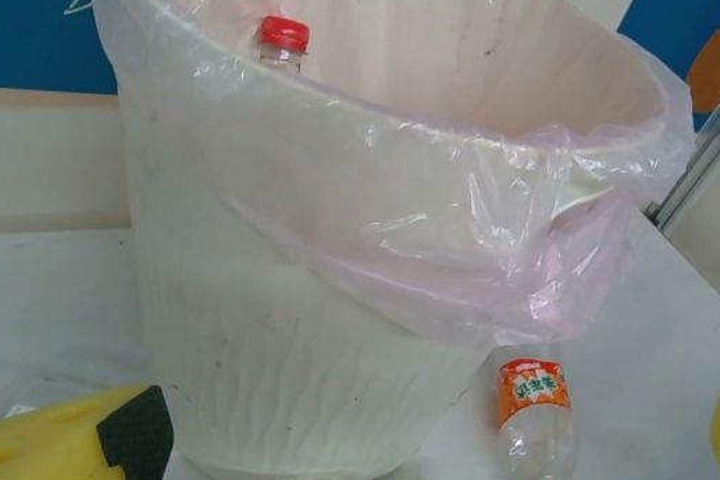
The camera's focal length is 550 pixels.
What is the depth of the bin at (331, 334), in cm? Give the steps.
Physical span ≈ 22.5 cm
Opposite edges: (128, 176), (678, 176)
Span in the image = 678 - 128 = 550 px
Depth = focal length * physical span / span in the image = 550 * 22.5 / 550 = 22.5 cm
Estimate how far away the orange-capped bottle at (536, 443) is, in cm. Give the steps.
Physical span ≈ 5.9 cm
Opposite edges: (496, 446), (574, 441)
Span in the image = sqrt((574 - 496)^2 + (446 - 441)^2) = 78 px
Depth = focal length * physical span / span in the image = 550 * 5.9 / 78 = 41.6 cm
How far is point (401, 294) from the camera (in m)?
0.207
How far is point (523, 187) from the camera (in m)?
0.179
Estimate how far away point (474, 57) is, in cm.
39.8
